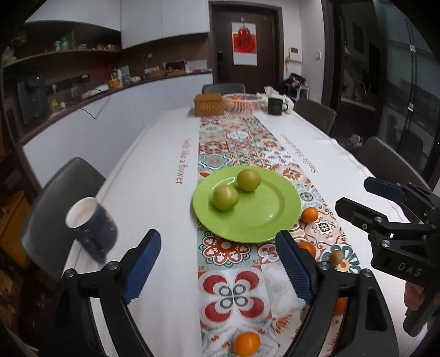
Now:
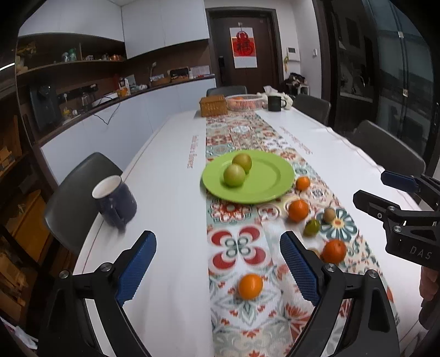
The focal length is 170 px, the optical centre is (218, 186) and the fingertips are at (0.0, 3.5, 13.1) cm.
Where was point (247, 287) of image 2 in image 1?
[243, 345]
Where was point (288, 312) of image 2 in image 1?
out of view
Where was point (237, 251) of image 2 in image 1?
[232, 301]
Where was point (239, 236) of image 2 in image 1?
[235, 283]
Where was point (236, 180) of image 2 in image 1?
[233, 207]
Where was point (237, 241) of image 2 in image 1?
[233, 289]
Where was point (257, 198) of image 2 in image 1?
[258, 236]
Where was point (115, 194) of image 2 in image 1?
[91, 223]
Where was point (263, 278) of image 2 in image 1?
[260, 332]
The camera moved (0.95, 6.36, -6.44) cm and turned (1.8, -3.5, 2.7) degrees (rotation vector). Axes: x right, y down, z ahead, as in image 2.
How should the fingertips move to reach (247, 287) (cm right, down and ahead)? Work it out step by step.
Same point in image 1: (243, 345)
Lens distortion: too large to triangulate
Depth by eye ≈ 18.2 cm
Right of the camera ≈ 3.6 cm
Down from the camera ≈ 12.6 cm
From the fingertips = (right, down, depth) - fingertips = (3.6, 12.6, 18.2) - (0.0, 3.5, 13.1) = (3.6, 9.1, 5.1) cm
Between the fingers? no
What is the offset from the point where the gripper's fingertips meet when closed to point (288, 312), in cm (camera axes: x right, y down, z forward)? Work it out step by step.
Same point in image 1: out of view, so can't triangulate
Depth by eye ≈ 16.3 cm
Right of the camera ≈ 9.3 cm
Down from the camera ≈ 16.6 cm
From the fingertips = (right, down, depth) - fingertips = (9.3, 16.6, 16.3) - (0.0, 3.5, 13.1) = (9.3, 13.1, 3.2) cm
Between the fingers? no
